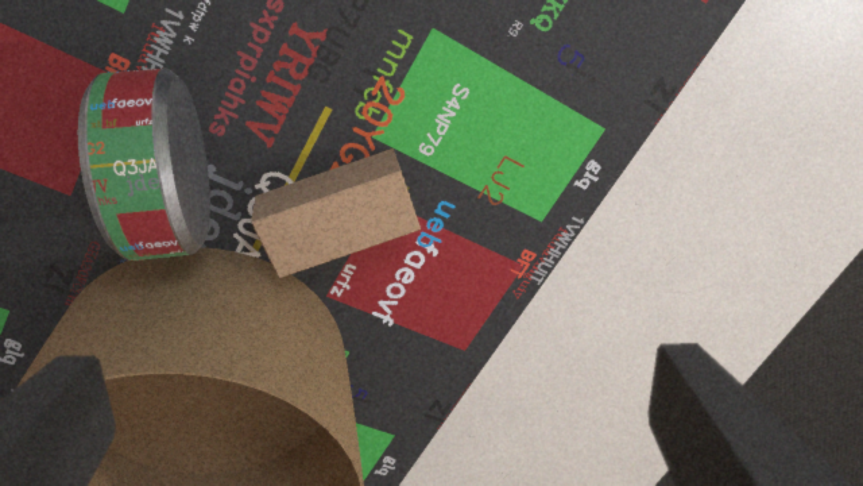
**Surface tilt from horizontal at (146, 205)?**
1 degree.

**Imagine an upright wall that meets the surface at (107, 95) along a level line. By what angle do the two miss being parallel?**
24 degrees.

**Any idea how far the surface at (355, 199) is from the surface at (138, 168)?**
108 millimeters.

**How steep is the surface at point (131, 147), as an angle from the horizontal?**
30 degrees.

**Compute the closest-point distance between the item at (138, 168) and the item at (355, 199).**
21 millimeters.

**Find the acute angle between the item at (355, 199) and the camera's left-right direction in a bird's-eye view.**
17 degrees.

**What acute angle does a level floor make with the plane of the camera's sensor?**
29 degrees.

